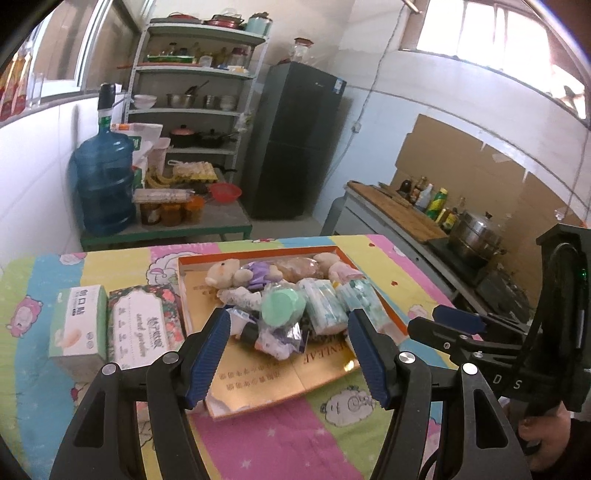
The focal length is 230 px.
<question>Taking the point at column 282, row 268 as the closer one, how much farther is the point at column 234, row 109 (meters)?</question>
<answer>1.414 m</answer>
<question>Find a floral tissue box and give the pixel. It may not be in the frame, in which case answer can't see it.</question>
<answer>column 146, row 325</answer>
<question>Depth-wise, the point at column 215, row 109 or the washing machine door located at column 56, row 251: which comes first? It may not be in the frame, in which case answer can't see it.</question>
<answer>can't see it</answer>
